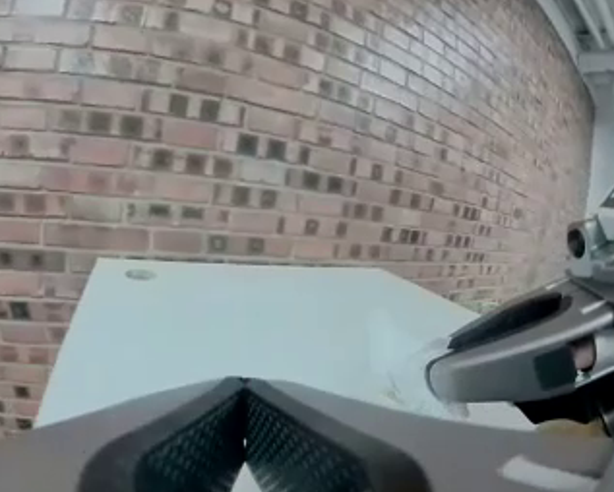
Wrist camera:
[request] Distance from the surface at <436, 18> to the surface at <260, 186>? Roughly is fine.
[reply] approx. 894 mm
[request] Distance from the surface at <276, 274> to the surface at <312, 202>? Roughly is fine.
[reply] approx. 217 mm
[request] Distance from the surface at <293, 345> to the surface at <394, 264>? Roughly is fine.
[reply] approx. 678 mm
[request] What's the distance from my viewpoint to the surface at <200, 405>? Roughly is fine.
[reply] approx. 82 mm
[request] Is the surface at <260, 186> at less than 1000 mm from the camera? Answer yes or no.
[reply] yes
